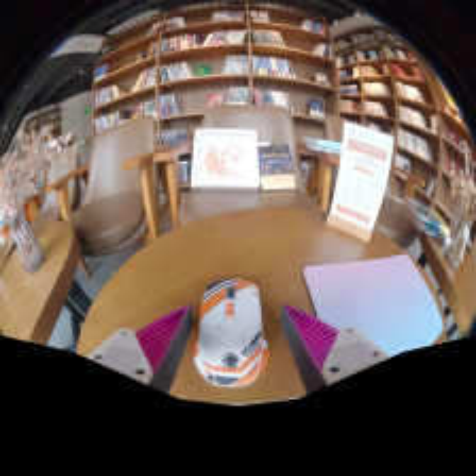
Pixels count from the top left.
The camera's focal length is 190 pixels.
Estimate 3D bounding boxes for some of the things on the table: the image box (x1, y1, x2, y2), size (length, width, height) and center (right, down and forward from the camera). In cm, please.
1. white orange computer mouse: [193, 278, 270, 387], [11.3, 6.5, 3.8], [-0.7, 8.9, 16.4] cm

